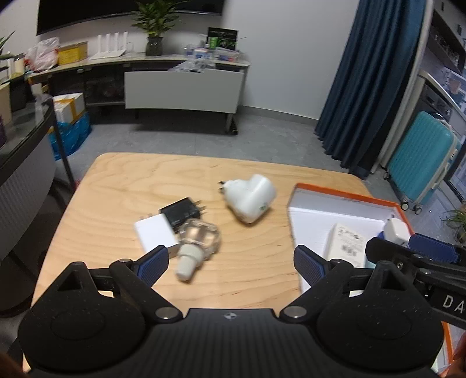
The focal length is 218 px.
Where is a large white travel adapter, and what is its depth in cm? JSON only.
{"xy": [250, 198], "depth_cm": 27.9}
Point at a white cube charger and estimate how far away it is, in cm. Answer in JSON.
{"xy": [155, 232], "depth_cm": 23.4}
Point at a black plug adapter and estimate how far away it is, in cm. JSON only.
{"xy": [182, 210], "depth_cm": 27.4}
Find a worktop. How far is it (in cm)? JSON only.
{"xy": [116, 180], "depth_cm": 32.1}
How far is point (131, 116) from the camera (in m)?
1.30
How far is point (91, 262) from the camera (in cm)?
21.2
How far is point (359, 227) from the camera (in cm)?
33.0
